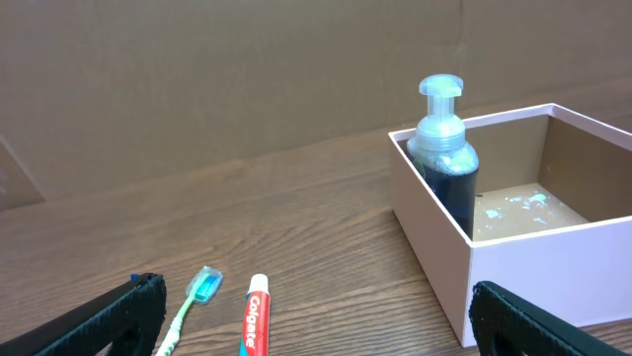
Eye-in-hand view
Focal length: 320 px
In the gripper's camera frame: up or down to point at the red Colgate toothpaste tube at pixel (255, 320)? Tell me briefly.

Needs to go down.

How far is the blue bottle at pixel (444, 156) from where the picture was taken? Tell me briefly.

Roughly 27.4 centimetres from the viewpoint.

Tell me the sideways distance I'd have to cover to line up with the red Colgate toothpaste tube at pixel (255, 320). Tell me briefly.

5.3 centimetres left, approximately.

can u tell if the blue bottle at pixel (444, 156) is left or right of gripper
Tell me briefly.

Right.

the depth at the red Colgate toothpaste tube at pixel (255, 320)? Tell me briefly.

26.9 centimetres.

